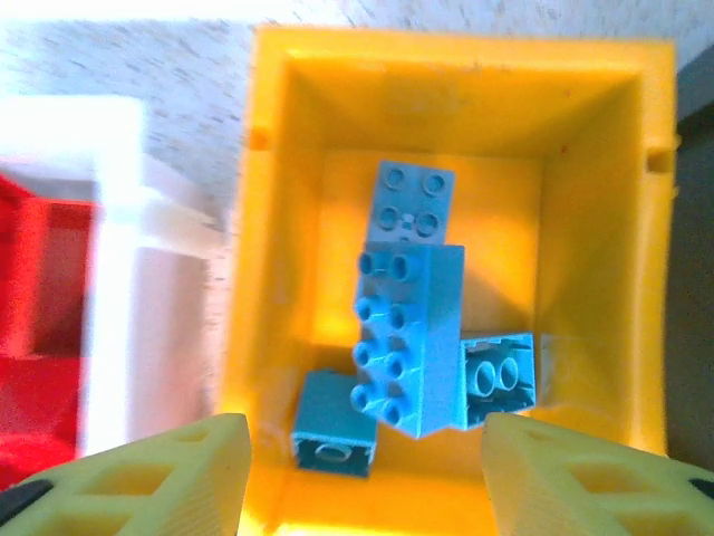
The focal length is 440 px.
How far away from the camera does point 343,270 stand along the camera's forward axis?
0.195m

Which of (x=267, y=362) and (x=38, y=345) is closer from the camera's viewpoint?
(x=267, y=362)

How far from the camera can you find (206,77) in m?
0.209

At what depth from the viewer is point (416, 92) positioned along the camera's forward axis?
14.0cm

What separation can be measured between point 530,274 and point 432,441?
84 millimetres

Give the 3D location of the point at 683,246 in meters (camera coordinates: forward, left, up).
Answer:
(0.141, -0.106, 0.009)

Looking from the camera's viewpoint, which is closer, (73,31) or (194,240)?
(194,240)

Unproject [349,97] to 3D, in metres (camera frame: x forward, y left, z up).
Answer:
(0.145, 0.003, 0.058)

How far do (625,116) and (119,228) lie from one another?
0.488 ft

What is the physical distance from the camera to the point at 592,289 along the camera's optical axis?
0.443ft

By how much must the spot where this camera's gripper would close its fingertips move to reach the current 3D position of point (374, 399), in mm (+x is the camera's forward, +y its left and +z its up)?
(59, -4, -10)

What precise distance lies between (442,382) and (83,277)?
0.517 ft

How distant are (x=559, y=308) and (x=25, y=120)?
0.189 m

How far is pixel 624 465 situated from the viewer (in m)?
0.068

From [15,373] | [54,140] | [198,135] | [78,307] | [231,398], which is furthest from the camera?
[198,135]

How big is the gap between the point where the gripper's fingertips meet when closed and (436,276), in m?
0.064

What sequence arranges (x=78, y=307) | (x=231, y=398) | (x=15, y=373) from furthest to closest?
(x=78, y=307) > (x=15, y=373) > (x=231, y=398)

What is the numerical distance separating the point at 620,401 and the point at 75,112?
0.176m

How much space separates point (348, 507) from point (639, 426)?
0.329 feet

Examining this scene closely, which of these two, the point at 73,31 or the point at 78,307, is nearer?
the point at 78,307

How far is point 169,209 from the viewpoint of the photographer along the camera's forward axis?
0.140m

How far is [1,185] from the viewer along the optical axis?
0.544 ft

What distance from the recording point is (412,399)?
0.144 metres

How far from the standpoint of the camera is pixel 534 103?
5.54 inches

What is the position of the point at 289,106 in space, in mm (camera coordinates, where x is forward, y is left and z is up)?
(134, 21, 51)

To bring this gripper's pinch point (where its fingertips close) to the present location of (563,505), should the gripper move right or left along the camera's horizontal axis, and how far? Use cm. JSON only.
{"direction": "right", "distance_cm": 2.6}

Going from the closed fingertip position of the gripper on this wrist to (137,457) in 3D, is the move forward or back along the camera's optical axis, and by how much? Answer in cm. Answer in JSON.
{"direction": "back", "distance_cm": 2.3}
